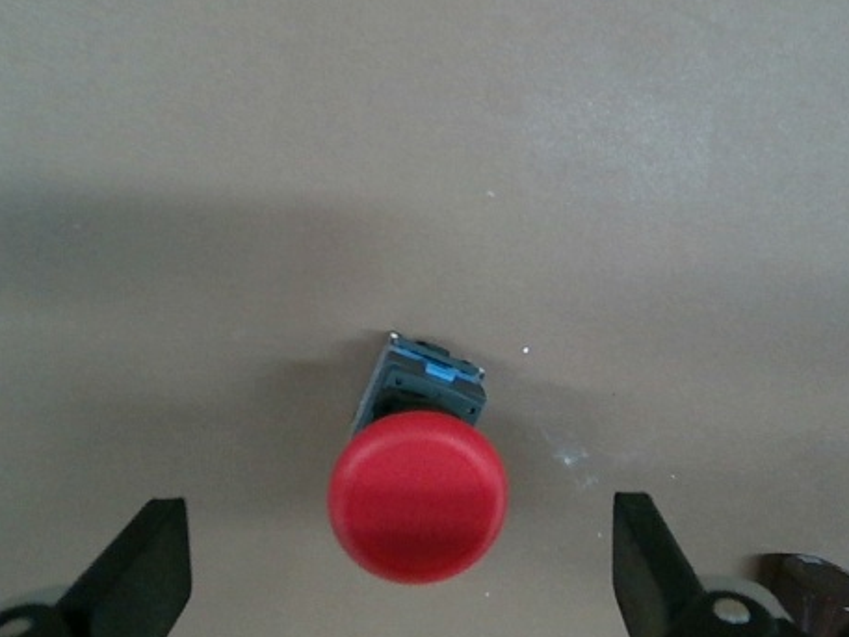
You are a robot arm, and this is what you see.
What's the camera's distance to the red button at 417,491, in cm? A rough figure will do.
The red button at 417,491 sits about 16 cm away.
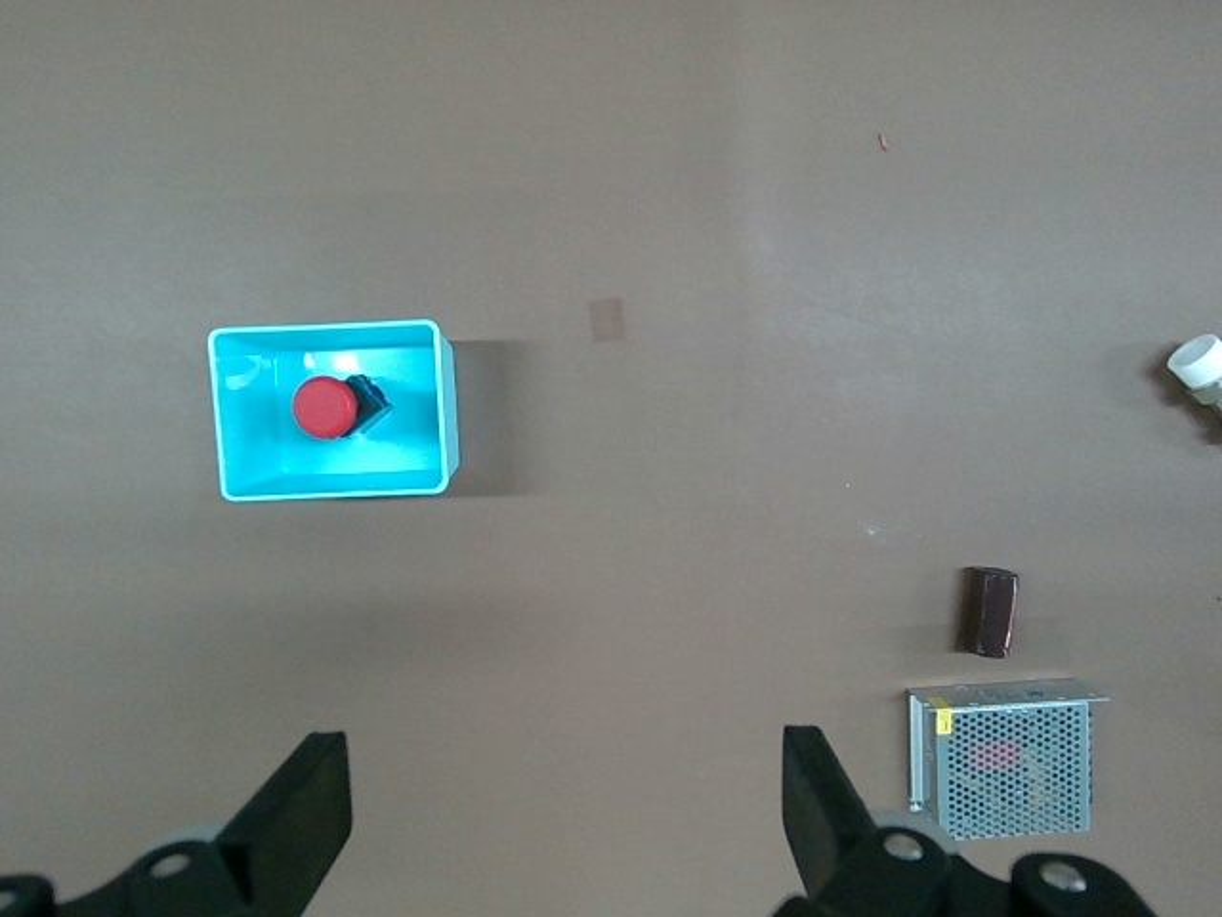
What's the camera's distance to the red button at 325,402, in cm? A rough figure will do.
The red button at 325,402 sits about 44 cm away.
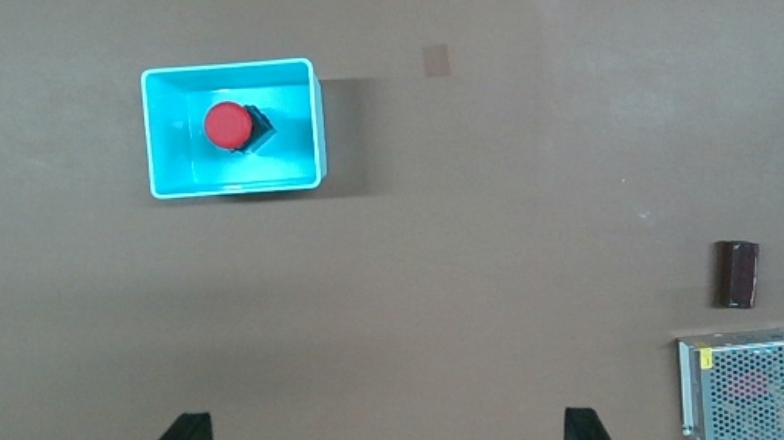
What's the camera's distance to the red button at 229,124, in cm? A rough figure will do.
The red button at 229,124 sits about 48 cm away.
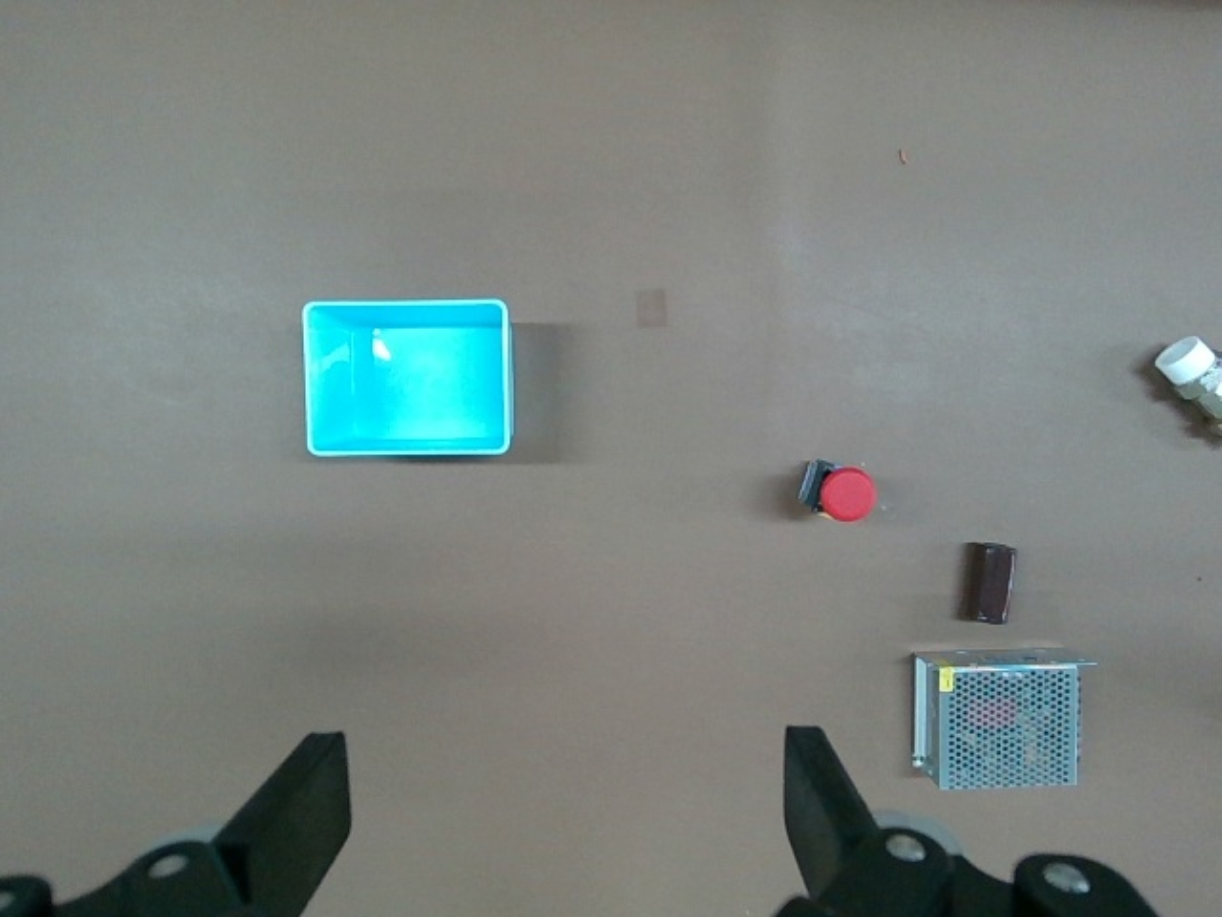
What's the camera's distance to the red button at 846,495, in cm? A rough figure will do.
The red button at 846,495 sits about 53 cm away.
